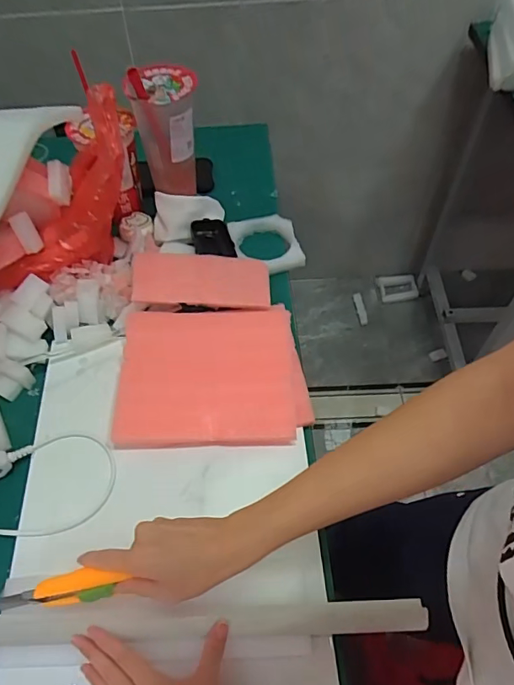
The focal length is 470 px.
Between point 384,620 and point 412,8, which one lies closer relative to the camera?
point 384,620

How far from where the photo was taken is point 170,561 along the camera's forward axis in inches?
12.63

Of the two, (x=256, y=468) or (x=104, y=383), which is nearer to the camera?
(x=256, y=468)

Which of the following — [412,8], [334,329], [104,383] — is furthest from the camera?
[334,329]

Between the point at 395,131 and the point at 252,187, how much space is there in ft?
1.65

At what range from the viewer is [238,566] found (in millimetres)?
316

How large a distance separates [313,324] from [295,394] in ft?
3.55

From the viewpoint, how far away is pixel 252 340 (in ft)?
1.83

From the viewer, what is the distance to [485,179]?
1355mm

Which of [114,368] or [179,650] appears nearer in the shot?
[179,650]

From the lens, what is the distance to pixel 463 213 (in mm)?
1438

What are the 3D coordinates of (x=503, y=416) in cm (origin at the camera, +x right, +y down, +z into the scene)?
(14.6, 4.6, 28.4)

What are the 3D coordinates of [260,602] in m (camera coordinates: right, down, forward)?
(0.003, 0.228, 0.385)

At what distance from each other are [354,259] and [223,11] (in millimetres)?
759

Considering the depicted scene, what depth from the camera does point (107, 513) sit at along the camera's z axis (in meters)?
0.46

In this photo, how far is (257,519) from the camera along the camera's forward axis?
1.078 feet

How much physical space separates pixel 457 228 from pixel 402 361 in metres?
0.41

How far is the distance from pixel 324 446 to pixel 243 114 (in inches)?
36.23

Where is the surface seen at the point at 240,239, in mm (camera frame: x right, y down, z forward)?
(-26, -143, 713)

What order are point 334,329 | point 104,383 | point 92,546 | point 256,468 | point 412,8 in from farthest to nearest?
point 334,329 → point 412,8 → point 104,383 → point 256,468 → point 92,546

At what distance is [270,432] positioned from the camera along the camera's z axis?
19.65 inches

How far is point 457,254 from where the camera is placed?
1550 millimetres

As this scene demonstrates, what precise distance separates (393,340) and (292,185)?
1.911ft
